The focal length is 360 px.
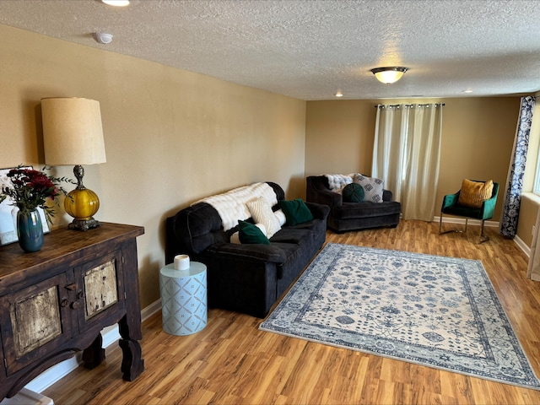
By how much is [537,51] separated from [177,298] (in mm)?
3193

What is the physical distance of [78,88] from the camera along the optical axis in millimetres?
2402

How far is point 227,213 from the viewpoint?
3.66 m

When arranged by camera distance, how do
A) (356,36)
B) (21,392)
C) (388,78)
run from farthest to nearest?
(388,78) > (356,36) > (21,392)

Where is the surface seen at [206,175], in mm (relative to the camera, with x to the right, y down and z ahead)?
(-685, -286, 3863)

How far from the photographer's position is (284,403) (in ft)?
7.06

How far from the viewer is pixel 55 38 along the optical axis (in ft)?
7.27

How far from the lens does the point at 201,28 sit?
2.00 m

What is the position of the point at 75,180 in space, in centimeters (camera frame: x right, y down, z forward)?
(-133, -15, 246)

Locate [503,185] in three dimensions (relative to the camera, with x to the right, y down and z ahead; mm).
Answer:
(3929, -291, 6047)

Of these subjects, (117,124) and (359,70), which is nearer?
(117,124)

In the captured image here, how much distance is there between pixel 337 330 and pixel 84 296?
191 cm

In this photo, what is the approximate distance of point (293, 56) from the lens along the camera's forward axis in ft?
9.05

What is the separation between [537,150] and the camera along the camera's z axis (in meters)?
5.24

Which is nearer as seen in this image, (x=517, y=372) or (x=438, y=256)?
(x=517, y=372)

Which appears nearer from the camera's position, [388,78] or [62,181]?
[62,181]

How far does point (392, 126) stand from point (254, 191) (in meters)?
3.44

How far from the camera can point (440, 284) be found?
3.79m

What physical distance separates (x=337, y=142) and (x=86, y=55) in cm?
518

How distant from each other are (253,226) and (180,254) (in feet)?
2.39

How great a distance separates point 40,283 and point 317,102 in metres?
6.08

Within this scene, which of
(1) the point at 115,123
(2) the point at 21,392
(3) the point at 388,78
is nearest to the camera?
(2) the point at 21,392

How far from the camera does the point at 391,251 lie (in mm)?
4855
